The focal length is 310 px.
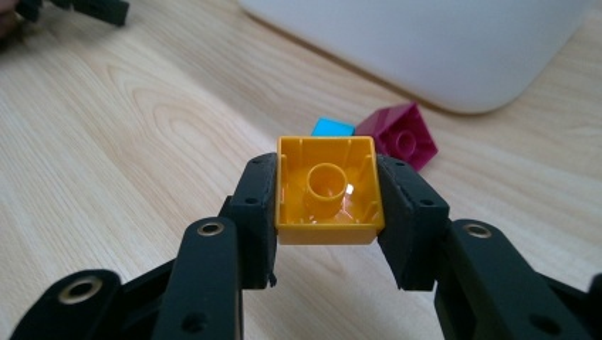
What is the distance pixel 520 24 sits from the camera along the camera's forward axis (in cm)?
13.0

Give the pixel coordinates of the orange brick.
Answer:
(327, 191)

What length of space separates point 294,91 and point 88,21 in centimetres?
23.9

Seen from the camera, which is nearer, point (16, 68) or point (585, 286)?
point (585, 286)

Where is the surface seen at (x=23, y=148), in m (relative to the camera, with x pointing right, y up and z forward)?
(-0.192, 0.015, 0.212)

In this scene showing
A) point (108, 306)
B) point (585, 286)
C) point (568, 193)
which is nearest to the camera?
point (108, 306)

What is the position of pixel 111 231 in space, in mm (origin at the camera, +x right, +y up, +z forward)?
(-104, -34, 169)

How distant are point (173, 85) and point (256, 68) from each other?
6.4 cm

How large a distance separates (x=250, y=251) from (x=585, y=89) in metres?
0.234

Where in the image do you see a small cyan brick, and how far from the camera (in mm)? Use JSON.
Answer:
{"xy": [334, 128], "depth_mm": 154}

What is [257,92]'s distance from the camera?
0.721ft

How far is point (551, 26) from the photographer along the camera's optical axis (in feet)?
0.429

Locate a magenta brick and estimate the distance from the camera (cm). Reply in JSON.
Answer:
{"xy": [398, 138], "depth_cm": 15.5}

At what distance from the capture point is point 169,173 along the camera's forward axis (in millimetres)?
187

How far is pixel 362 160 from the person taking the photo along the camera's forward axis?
0.109m

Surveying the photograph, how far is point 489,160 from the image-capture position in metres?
0.170

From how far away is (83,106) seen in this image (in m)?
0.230

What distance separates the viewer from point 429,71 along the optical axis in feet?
0.559

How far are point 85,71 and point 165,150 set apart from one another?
0.129 m

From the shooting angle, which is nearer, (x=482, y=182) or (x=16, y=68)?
(x=482, y=182)
